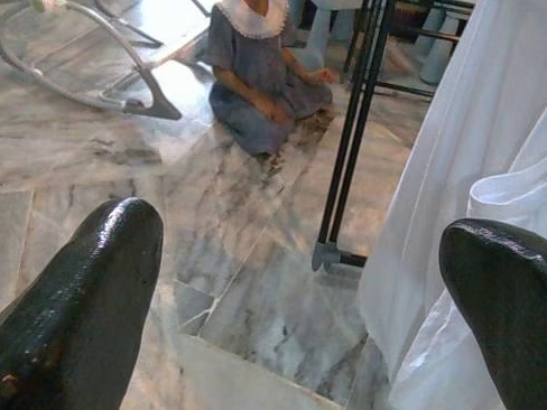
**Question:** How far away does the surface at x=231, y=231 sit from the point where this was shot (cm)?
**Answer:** Depth: 105.5 centimetres.

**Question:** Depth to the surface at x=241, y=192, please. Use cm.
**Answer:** Roughly 114.5 centimetres.

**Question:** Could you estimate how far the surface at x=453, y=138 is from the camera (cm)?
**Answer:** It's 50.3 centimetres away.

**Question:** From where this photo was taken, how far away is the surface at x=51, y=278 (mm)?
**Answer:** 69 millimetres from the camera.

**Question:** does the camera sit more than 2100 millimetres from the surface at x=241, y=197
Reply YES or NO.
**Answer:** NO

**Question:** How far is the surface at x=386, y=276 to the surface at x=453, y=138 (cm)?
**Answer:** Estimated: 28.7 centimetres.

